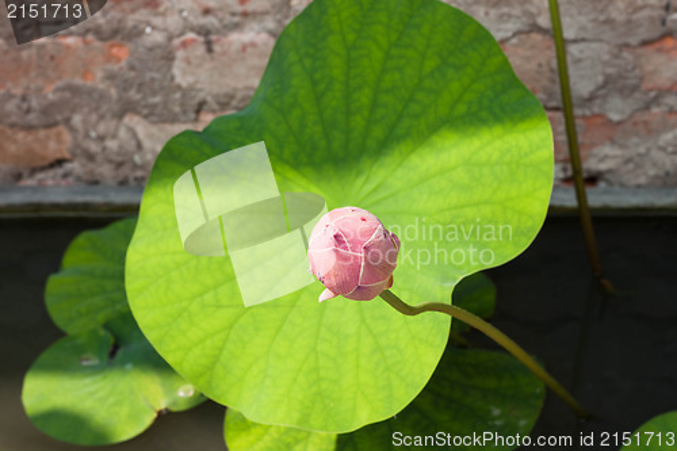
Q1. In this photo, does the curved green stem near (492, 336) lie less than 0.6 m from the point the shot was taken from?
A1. No.

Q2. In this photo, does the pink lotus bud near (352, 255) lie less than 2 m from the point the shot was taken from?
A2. Yes.

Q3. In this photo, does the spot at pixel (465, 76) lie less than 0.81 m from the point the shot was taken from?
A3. No.

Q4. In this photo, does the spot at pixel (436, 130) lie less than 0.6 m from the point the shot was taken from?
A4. No.

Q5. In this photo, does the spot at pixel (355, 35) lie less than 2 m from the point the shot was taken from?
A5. Yes.

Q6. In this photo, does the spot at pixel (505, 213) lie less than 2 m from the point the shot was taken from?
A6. Yes.

